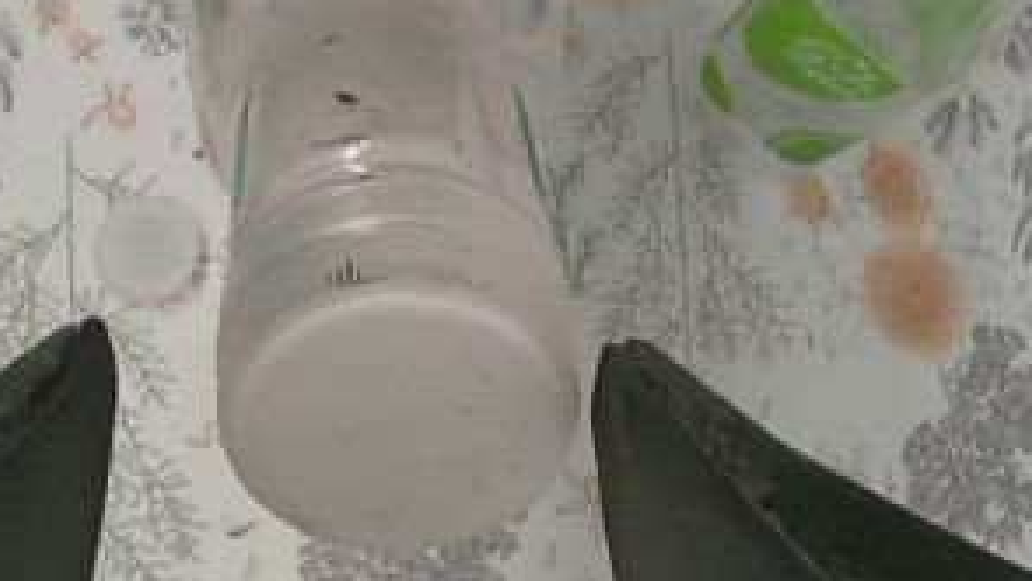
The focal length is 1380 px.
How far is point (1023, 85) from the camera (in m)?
0.541
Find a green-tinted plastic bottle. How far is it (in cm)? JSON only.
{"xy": [851, 8], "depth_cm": 40.3}
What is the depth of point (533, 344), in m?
0.142
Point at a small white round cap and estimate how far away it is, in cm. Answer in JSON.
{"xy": [155, 250], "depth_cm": 43.7}
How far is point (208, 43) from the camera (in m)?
0.210
